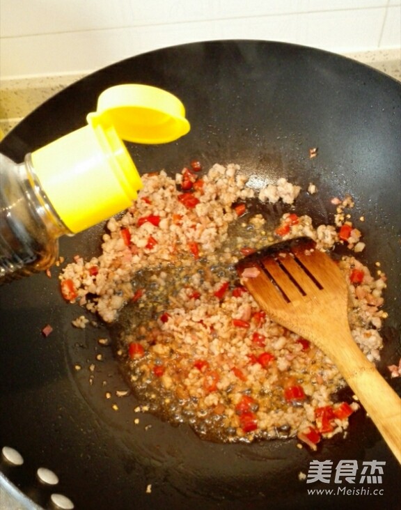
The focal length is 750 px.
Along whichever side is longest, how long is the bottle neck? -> I'd guess 1.6 in.
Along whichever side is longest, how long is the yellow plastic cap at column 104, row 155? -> I'd guess 3.0 in.
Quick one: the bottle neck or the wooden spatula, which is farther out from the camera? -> It's the wooden spatula.
